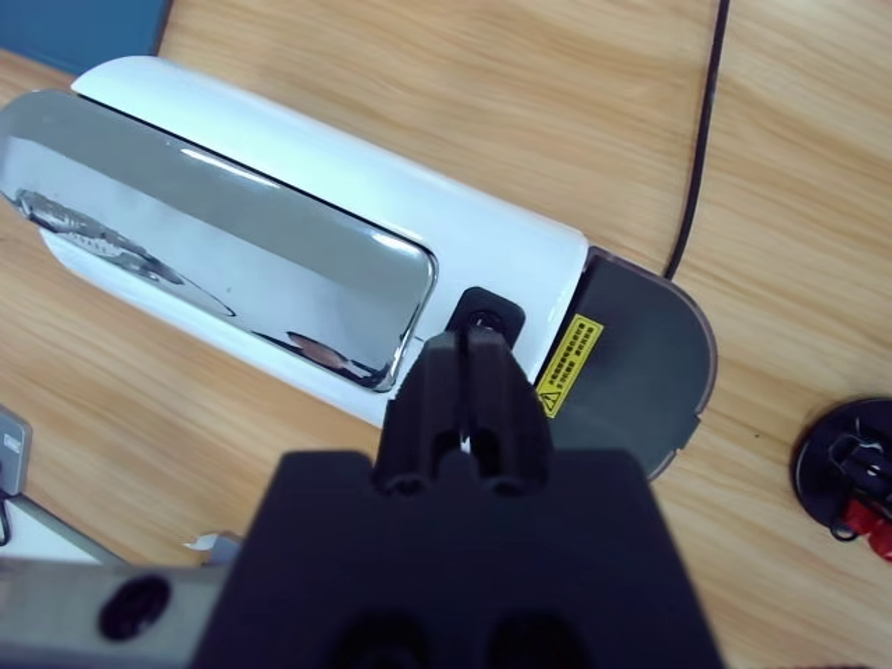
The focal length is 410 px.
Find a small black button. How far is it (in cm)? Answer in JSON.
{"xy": [491, 310], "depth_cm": 12.5}
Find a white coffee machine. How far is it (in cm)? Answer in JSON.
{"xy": [460, 230], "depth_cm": 13.0}
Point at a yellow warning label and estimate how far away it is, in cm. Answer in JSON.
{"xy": [569, 365], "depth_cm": 17.4}
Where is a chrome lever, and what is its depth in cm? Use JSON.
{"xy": [209, 237], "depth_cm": 13.3}
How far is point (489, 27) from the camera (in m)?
0.307
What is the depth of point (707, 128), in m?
0.293
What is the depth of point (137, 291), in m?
0.148
